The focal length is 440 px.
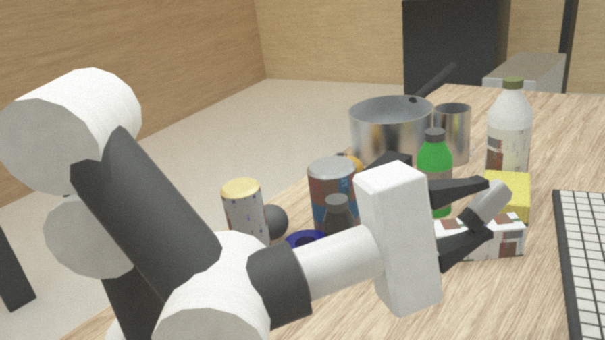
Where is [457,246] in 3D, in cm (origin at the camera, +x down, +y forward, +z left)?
(7.3, 42.3, -14.7)

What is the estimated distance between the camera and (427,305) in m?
0.413

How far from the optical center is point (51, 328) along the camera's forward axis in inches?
69.37

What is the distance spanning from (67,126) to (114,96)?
0.064 metres

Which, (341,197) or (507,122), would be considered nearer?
(341,197)

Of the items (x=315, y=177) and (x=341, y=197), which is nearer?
(x=341, y=197)

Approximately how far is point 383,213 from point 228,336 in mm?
156

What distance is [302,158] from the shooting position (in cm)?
290.2

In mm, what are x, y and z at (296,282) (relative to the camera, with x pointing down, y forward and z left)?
(91, 359, 5)

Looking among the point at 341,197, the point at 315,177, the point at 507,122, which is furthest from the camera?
the point at 507,122

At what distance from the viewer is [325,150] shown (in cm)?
297.2

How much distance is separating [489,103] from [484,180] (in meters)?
0.779

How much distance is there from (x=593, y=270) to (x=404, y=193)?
323 mm

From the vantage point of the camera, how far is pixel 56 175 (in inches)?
14.81

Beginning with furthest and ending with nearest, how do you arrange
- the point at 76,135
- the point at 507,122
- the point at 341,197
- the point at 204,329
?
the point at 507,122 → the point at 341,197 → the point at 76,135 → the point at 204,329

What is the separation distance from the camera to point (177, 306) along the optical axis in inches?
12.83

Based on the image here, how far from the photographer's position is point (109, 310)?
600 mm

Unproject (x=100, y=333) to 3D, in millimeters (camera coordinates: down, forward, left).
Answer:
(207, 563, 255)

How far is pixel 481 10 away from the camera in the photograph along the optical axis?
2.512 meters

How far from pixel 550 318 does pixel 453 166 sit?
383mm

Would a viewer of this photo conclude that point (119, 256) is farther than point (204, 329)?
Yes

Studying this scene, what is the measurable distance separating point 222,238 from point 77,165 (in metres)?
0.135

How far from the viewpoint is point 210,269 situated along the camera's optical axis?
1.165 ft
